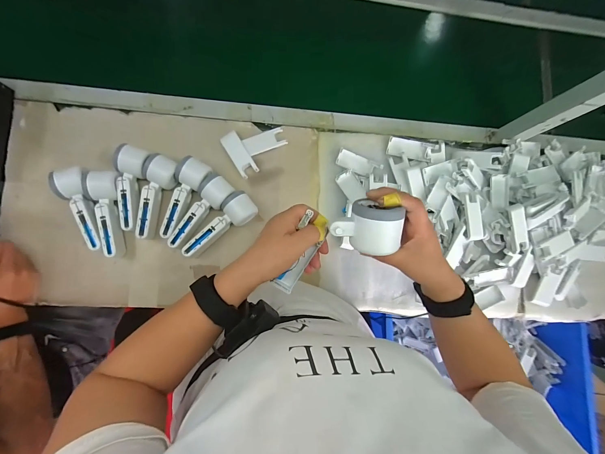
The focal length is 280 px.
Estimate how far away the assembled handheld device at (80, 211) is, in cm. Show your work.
Edges: (65, 168), (90, 250)
True size ≈ 16.5 cm
Size in the image = √((90 − 65)² + (250 − 168)²) = 86 px
Depth = focal length × true size / size in the image = 280 × 16.5 / 86 = 53.7 cm
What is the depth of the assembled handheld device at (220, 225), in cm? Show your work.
Edges: (183, 255), (252, 201)
True size ≈ 17.9 cm
Size in the image = √((252 − 183)² + (255 − 201)²) = 88 px
Depth = focal length × true size / size in the image = 280 × 17.9 / 88 = 57.0 cm
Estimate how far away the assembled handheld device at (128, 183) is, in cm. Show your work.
Edges: (137, 147), (122, 229)
True size ≈ 16.6 cm
Size in the image = √((137 − 122)² + (229 − 147)²) = 83 px
Depth = focal length × true size / size in the image = 280 × 16.6 / 83 = 56.0 cm
